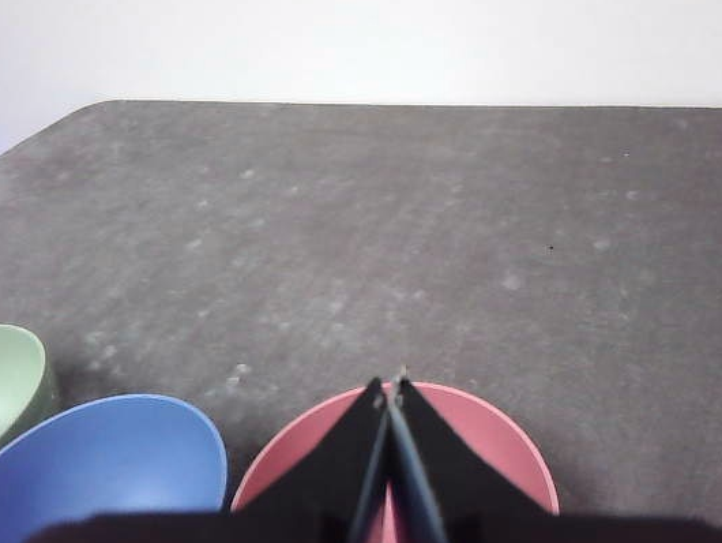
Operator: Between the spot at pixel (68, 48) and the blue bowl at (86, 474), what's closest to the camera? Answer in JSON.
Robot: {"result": "blue bowl at (86, 474)"}
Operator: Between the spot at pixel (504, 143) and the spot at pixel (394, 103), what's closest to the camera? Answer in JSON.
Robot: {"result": "spot at pixel (504, 143)"}
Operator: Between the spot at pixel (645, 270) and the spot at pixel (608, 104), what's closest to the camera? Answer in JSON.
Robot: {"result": "spot at pixel (645, 270)"}
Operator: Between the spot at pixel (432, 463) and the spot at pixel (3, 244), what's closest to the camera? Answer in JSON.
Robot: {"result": "spot at pixel (432, 463)"}
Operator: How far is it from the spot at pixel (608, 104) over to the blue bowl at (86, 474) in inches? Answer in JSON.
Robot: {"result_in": 25.9}
